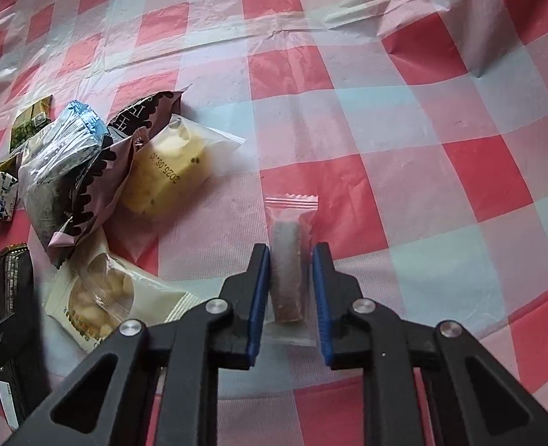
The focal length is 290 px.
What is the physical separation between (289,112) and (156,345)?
0.147 meters

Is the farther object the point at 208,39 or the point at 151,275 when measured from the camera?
the point at 208,39

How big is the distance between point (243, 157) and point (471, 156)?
14.1cm

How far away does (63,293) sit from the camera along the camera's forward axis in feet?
0.384

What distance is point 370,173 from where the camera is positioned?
0.480 feet

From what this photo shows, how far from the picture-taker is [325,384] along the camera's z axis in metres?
0.109

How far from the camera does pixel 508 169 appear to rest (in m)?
0.138

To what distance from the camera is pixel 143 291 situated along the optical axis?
0.391 feet

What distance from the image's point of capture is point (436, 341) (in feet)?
0.213

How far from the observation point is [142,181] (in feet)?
0.440

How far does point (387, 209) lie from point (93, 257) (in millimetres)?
150

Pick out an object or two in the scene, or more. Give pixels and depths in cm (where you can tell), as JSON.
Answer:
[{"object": "dark pink-trimmed packet", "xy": [97, 188], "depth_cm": 11.7}, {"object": "small clear-wrapped brown bar", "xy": [286, 262]}]

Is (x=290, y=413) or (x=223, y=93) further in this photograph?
(x=223, y=93)

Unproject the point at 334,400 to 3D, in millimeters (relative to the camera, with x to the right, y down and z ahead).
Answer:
(24, 78, 106)

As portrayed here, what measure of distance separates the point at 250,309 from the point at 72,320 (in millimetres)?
95

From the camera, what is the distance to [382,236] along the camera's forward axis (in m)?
0.133

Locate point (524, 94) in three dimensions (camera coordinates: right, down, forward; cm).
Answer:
(18.2, -8.4, 13.2)

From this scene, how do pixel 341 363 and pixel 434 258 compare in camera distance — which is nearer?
pixel 341 363
